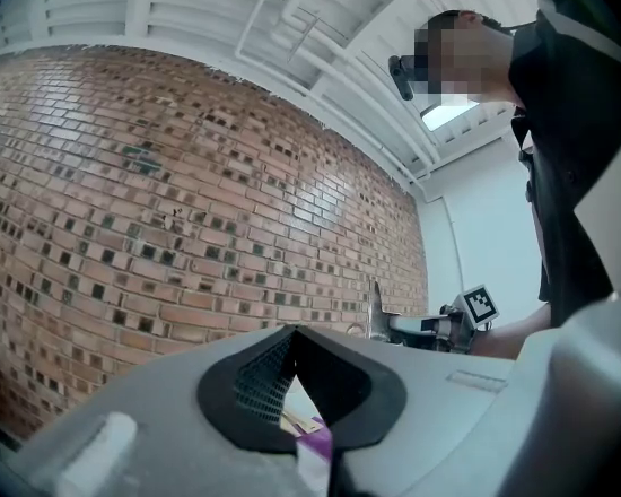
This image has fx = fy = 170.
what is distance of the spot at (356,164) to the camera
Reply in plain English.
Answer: Relative to the camera, the spot at (356,164) sits at a depth of 1.33 meters.
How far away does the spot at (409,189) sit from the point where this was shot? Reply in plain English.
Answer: The spot at (409,189) appears at a camera distance of 2.01 meters.
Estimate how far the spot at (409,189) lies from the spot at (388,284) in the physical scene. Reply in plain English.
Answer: Measured point to point, the spot at (388,284) and the spot at (409,189) are 1.47 meters apart.
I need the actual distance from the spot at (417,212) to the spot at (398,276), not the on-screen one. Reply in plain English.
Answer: The distance from the spot at (417,212) to the spot at (398,276) is 1.11 meters.
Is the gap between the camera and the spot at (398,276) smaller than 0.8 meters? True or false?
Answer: False
